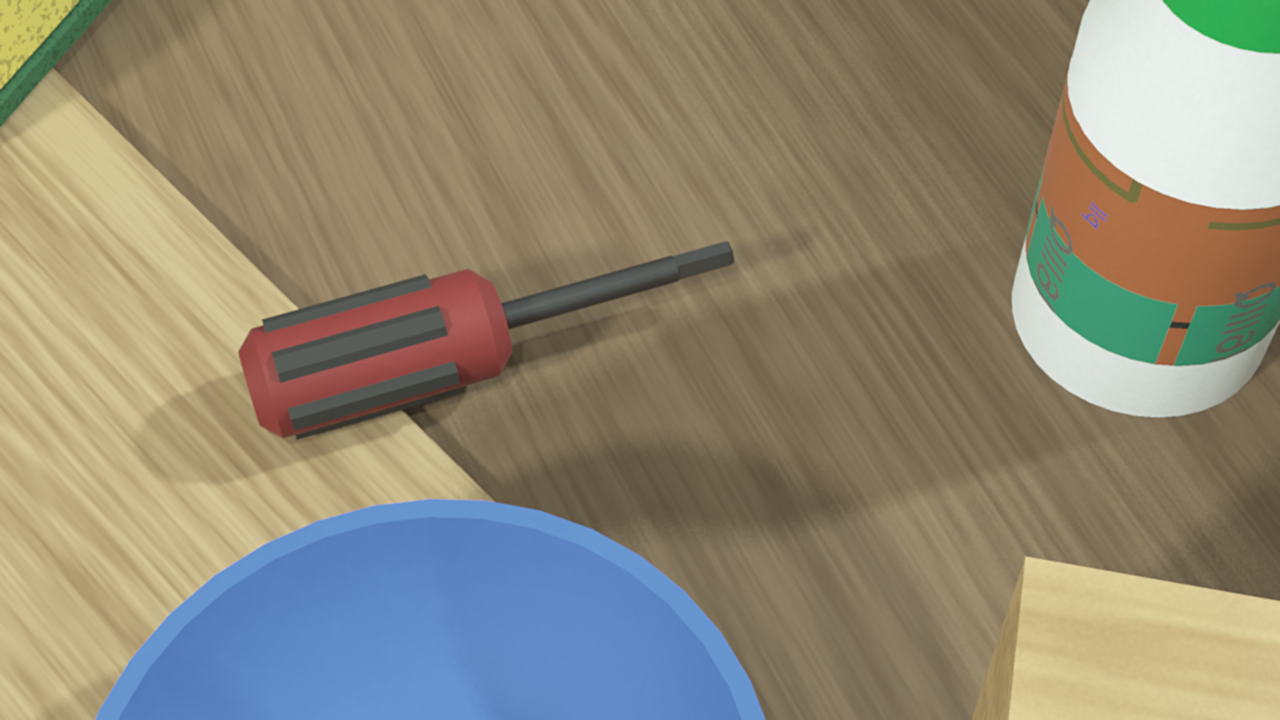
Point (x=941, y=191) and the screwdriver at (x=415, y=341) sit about 4.1in from each other.
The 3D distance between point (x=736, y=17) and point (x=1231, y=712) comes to 7.2in.
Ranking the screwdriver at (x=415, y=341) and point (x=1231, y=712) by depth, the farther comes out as the screwdriver at (x=415, y=341).
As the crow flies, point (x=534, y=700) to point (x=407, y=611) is 0.9in.
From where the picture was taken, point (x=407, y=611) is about 10.9in away.
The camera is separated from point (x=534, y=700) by 10.9in.
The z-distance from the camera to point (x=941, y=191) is 13.4in.
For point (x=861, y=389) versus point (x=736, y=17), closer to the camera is point (x=861, y=389).
